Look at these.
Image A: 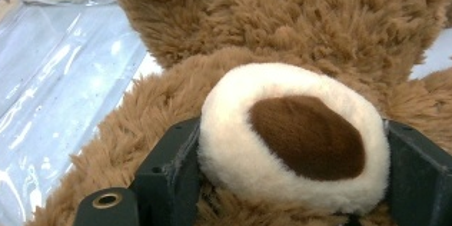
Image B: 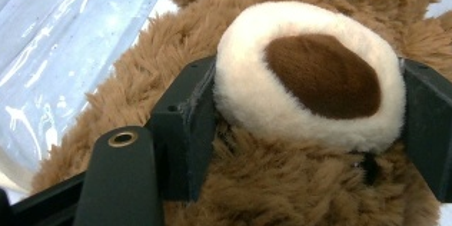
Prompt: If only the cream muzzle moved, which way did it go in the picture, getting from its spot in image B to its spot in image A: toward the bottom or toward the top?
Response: toward the bottom

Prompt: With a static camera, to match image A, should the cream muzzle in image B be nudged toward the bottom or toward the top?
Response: toward the bottom

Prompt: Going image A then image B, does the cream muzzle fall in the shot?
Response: no

